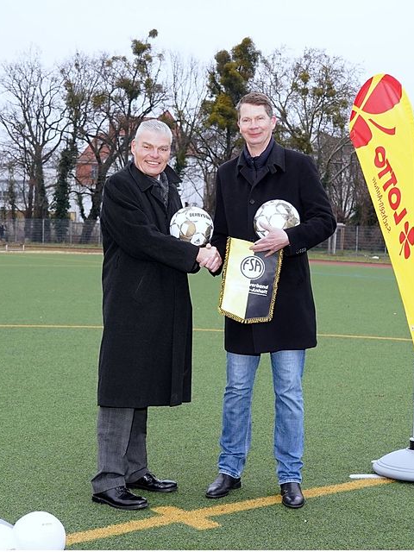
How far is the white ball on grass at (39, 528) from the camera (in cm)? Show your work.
Opposite edges: (13, 530), (65, 530)
Actual span ≈ 20.8 cm
Apparent span = 65 - 13 = 52 px
Focal length ≈ 820 px
Distance = focal length * actual span / apparent span = 820 * 20.8 / 52 = 328.0 cm
